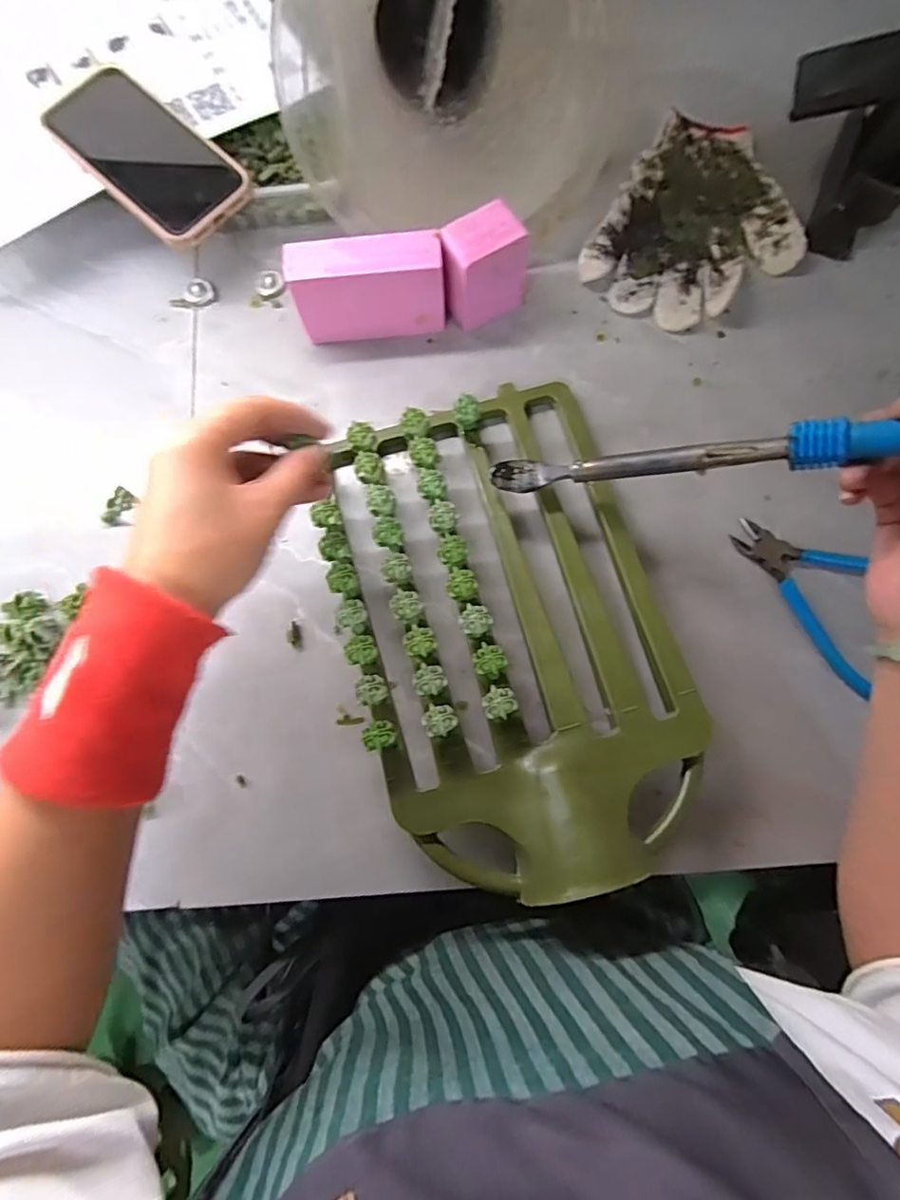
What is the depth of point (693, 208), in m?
0.450
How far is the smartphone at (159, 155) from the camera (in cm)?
41.2
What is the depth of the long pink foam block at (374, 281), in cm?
42.2
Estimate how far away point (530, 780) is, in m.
0.337
